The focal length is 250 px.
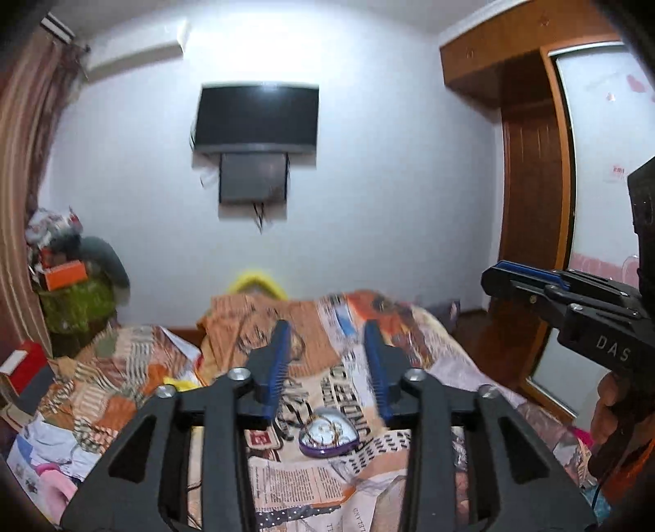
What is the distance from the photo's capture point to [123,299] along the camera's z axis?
1292mm

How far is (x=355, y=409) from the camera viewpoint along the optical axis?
1.442 ft

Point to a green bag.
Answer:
(77, 299)

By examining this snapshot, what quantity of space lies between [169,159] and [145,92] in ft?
1.92

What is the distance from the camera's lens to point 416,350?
2.290ft

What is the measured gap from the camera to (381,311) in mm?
907

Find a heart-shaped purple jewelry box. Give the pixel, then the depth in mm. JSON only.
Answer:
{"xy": [328, 437], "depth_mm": 352}

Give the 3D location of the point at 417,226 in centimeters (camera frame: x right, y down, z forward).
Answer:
(64.4, -27.1, 174.0)

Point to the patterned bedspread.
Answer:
(286,487)

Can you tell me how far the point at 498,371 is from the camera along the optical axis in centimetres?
134.8

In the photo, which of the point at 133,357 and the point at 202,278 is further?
the point at 202,278

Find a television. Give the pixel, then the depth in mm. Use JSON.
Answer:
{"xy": [256, 117], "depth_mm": 1233}

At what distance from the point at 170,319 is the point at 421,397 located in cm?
177.2

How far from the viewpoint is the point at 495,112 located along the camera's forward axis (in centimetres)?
169.0

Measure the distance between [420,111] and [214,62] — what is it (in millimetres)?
1500

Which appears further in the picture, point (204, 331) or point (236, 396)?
point (204, 331)

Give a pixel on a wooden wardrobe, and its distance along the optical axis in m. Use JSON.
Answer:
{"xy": [532, 205], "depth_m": 1.503}

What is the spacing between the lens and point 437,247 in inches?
72.03

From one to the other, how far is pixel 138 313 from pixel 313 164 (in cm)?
155.4

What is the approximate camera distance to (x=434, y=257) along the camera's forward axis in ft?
6.06

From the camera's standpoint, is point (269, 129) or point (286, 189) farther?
point (286, 189)

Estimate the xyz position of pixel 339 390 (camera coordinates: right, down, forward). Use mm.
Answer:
(23, 273, 494)
